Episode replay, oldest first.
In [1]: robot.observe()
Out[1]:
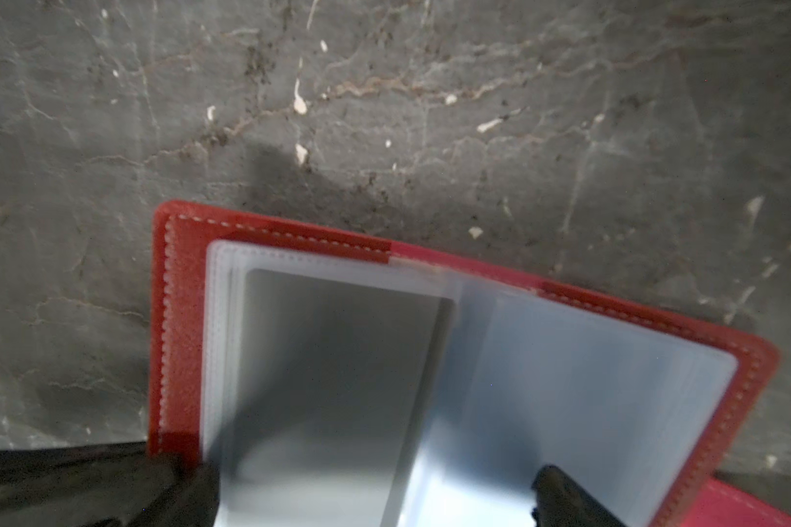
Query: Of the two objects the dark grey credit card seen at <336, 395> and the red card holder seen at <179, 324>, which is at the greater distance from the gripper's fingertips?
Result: the red card holder
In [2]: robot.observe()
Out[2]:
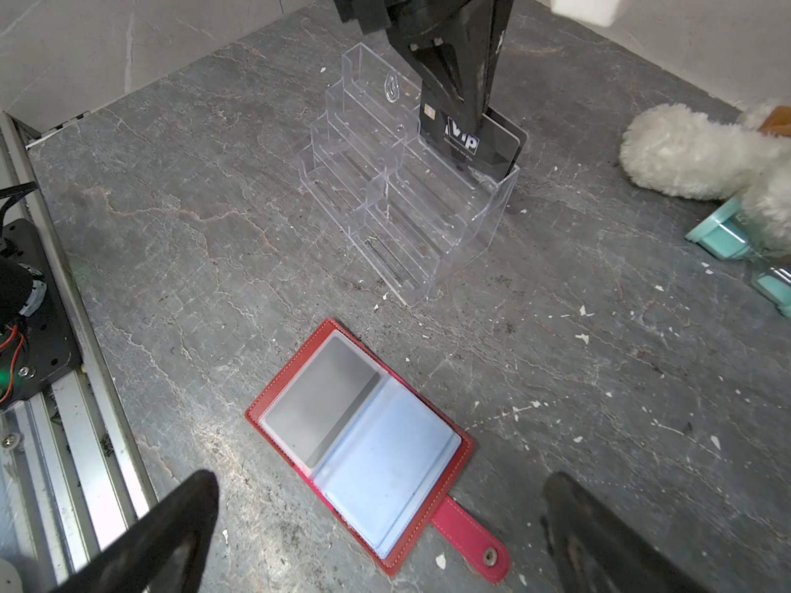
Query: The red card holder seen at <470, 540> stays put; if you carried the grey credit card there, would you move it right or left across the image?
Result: right
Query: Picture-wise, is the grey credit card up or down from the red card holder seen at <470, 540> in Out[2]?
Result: up
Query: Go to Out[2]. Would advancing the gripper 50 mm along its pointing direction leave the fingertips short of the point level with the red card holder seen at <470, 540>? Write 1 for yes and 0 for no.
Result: 1
